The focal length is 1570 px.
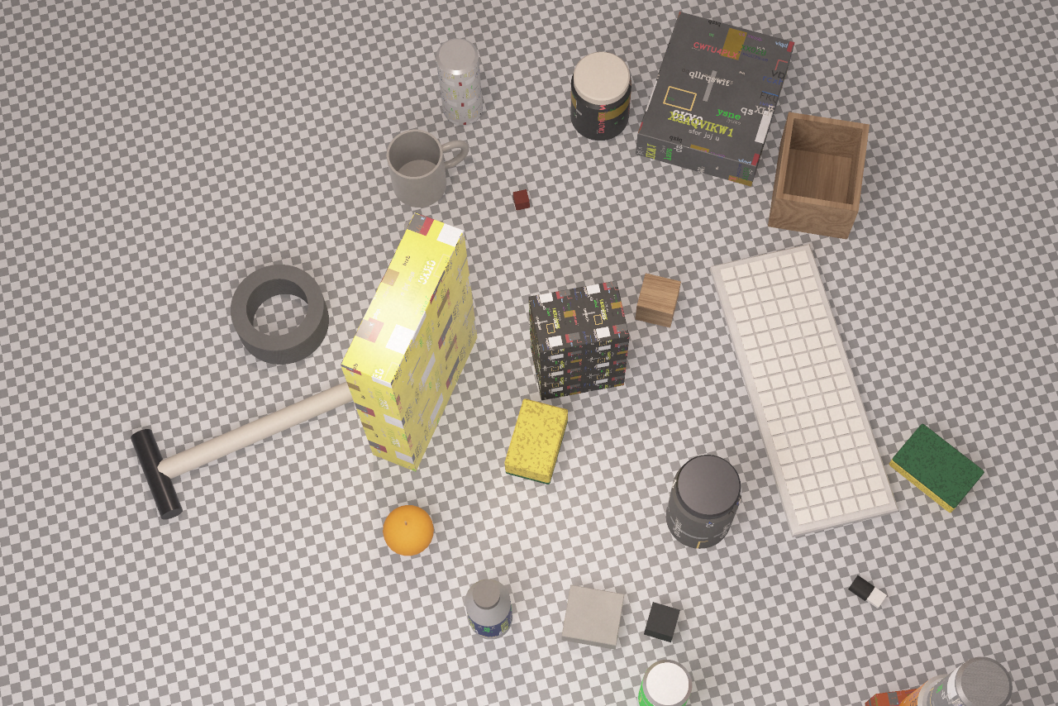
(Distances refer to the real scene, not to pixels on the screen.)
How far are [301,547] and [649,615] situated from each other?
420 mm

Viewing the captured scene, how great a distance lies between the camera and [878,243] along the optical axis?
2.002m

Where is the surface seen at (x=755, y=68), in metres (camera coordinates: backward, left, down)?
(-2.034, -0.293, -0.368)

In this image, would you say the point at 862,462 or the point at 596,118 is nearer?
the point at 862,462

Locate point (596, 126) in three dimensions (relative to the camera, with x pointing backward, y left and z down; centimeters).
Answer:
(-202.2, -8.7, -29.1)

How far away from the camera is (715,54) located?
2.043m

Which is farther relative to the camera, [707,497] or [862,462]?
[862,462]

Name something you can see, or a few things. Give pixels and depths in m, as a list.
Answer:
- block [521,199]: 2.013 m
- bottle [488,608]: 1.719 m

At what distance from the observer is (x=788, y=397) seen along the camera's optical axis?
6.269 ft

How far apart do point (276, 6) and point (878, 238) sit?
86.6cm

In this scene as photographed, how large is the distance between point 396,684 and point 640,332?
1.718 feet

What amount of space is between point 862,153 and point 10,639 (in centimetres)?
118.2

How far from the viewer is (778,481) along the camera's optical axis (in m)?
1.876

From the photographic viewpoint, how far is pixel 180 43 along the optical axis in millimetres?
2127

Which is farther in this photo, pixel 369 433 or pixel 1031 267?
pixel 1031 267

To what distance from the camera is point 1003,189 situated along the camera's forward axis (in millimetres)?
2027

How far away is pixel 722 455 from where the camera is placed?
6.244 feet

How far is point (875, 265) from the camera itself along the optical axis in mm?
1991
